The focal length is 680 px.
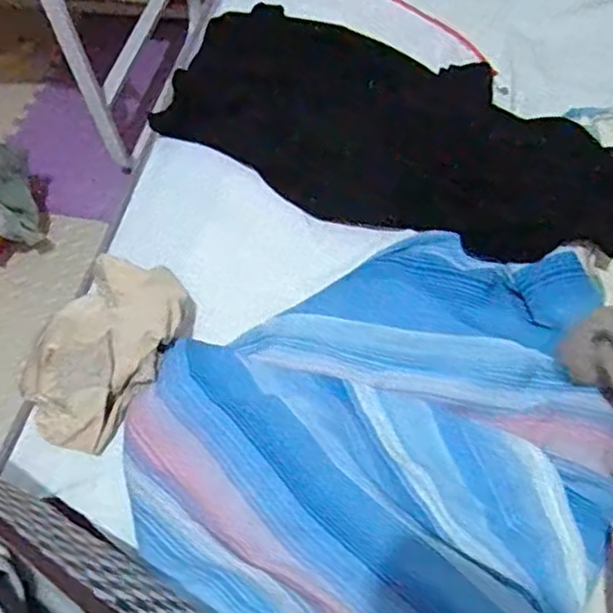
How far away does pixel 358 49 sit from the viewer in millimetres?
803

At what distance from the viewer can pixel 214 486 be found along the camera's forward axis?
1.702ft

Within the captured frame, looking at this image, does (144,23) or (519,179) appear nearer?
(519,179)

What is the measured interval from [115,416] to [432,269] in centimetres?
30.8

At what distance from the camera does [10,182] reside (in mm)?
1145

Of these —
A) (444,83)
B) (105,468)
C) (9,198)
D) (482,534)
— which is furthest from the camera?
(9,198)

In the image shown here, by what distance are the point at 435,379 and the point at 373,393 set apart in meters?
0.05

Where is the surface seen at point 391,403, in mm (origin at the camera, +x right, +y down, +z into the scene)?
(69, 79, 554)

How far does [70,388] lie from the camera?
583 mm

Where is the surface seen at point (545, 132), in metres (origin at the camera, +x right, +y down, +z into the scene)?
(0.241, -0.175, 0.686)

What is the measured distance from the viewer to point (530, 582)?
1.536 ft

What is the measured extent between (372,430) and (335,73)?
43.7cm

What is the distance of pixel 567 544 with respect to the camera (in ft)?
1.61

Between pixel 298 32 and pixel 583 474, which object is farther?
pixel 298 32

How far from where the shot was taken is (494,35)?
82.4 centimetres

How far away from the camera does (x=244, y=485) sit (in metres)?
0.52

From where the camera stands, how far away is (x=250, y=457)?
0.52 metres

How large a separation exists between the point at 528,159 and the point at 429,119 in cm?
12.2

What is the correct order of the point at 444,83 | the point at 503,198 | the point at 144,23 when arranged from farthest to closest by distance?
the point at 144,23, the point at 444,83, the point at 503,198

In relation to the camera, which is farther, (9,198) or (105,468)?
(9,198)

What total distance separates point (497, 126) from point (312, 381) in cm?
34.8

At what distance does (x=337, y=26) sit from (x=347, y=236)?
303 mm

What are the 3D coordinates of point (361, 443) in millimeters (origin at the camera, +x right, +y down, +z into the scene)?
(43, 106, 526)
